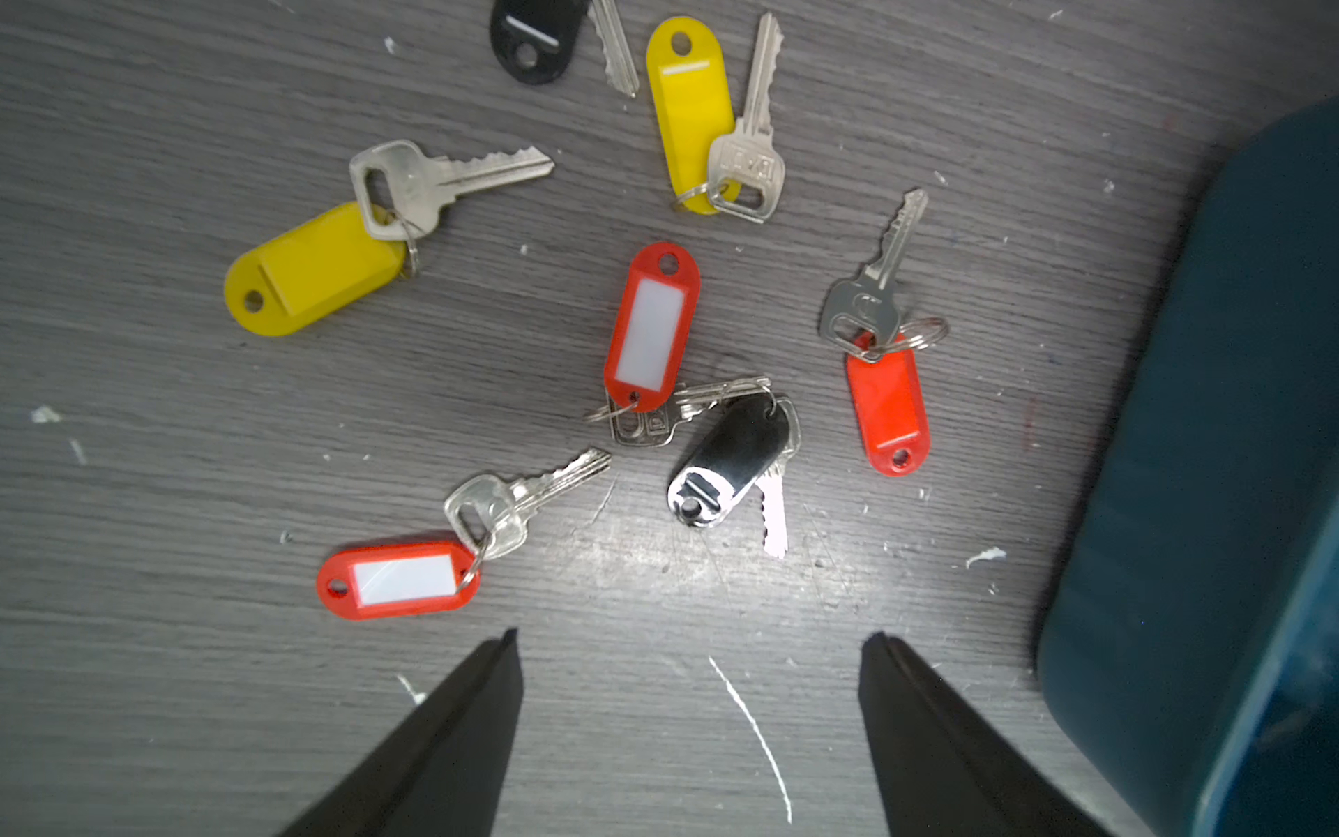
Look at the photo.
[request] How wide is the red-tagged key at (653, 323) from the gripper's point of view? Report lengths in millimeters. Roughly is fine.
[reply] 21
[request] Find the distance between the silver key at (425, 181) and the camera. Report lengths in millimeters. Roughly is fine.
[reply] 129
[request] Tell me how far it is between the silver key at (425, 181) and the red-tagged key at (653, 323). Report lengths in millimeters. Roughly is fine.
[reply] 72
